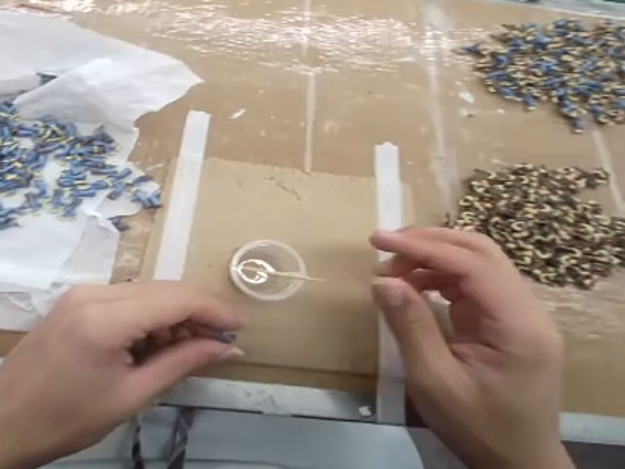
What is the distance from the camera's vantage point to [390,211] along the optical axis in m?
0.342

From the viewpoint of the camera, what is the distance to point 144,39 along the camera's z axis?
307 millimetres

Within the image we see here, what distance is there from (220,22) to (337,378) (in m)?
0.317

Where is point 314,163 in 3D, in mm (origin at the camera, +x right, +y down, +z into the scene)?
(2, -62, 332)

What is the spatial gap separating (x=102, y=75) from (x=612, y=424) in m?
0.385

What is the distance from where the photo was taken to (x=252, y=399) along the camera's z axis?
29.4 cm

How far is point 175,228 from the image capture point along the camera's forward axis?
0.292 meters

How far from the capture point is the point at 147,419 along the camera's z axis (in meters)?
0.432

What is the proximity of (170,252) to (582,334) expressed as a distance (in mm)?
251

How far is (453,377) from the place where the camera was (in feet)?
0.839

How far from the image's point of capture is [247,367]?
297 millimetres

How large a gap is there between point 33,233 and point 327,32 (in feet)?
0.953

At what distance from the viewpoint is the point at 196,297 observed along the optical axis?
0.786 ft

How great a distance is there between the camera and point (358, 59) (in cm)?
36.3

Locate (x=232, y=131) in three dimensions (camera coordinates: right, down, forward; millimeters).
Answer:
(-52, -89, 317)

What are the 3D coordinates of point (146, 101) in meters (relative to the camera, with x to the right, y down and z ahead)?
(-0.095, -0.099, 0.257)
